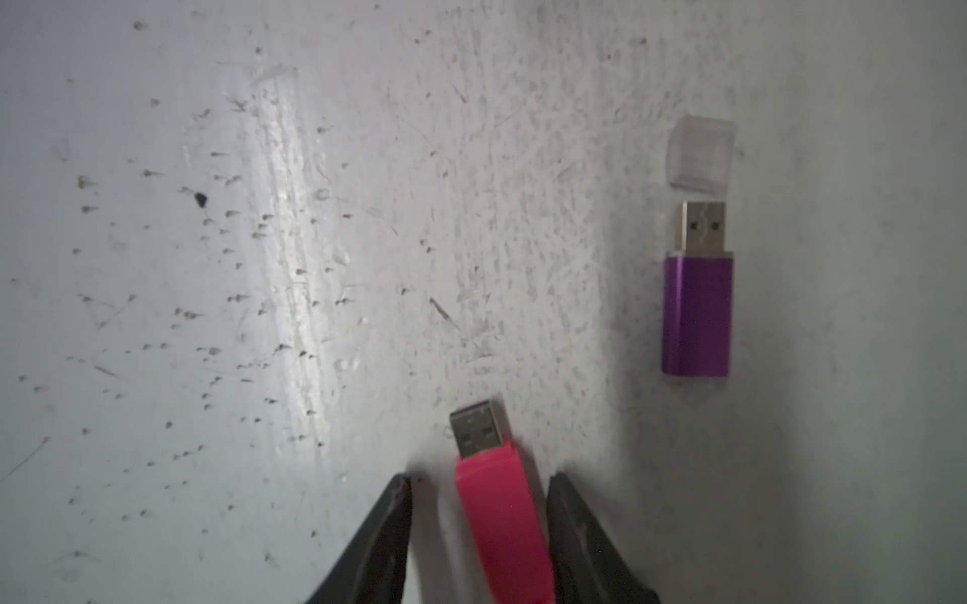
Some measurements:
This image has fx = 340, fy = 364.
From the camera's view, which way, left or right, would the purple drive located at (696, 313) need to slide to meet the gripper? left
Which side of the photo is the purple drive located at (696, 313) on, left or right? right
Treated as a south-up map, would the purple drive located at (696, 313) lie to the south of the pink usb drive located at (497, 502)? yes
